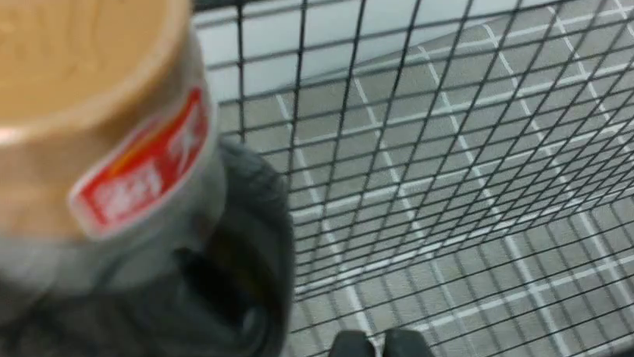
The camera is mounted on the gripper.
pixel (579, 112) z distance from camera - 0.434 m
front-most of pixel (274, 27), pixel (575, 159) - pixel (274, 27)
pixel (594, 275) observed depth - 0.379 m
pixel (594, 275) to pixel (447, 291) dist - 0.085 m
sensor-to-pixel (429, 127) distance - 0.416 m
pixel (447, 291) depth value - 0.369 m
